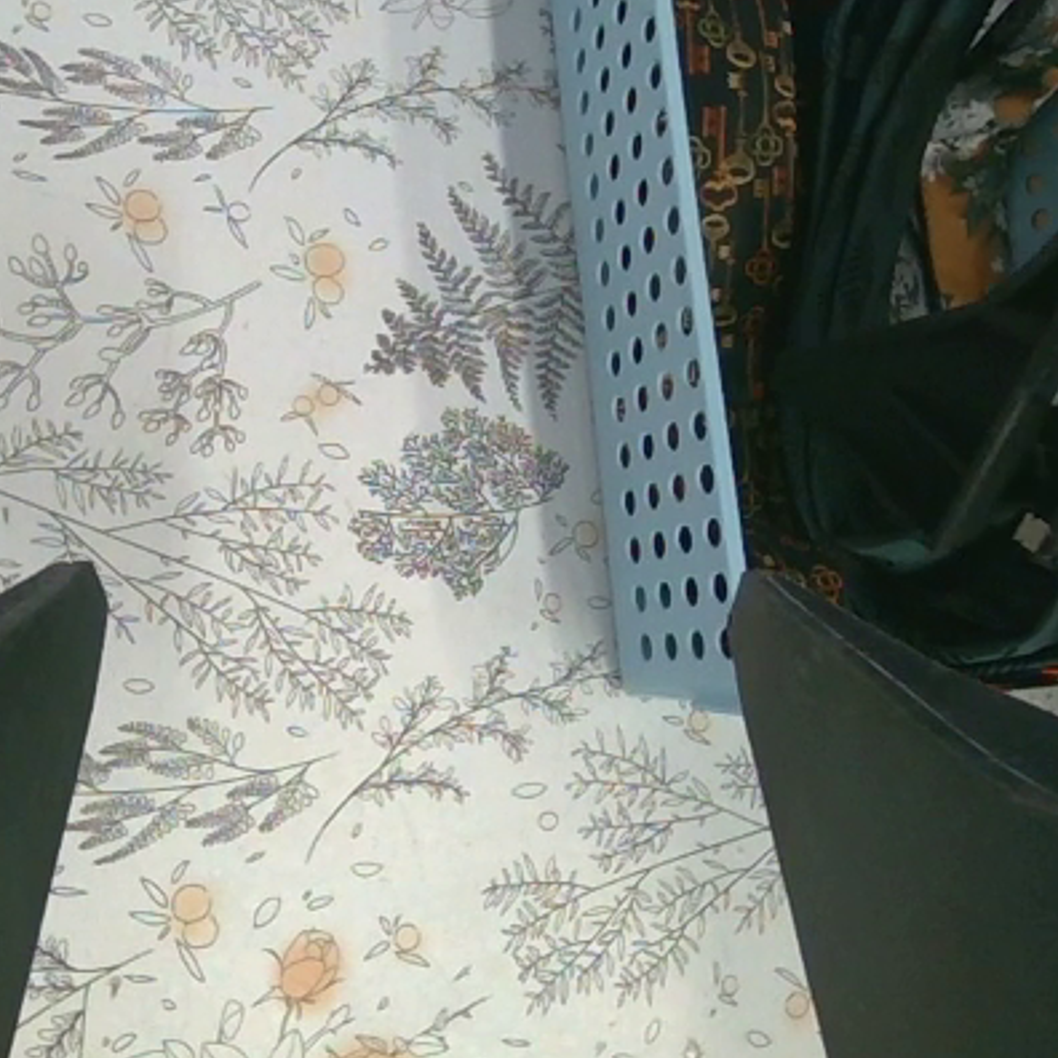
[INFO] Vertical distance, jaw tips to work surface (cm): 19.5
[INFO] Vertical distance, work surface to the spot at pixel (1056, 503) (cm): 11.9
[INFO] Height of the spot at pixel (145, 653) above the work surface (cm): 0.0
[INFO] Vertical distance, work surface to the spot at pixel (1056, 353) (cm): 14.3
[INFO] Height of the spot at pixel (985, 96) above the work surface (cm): 4.4
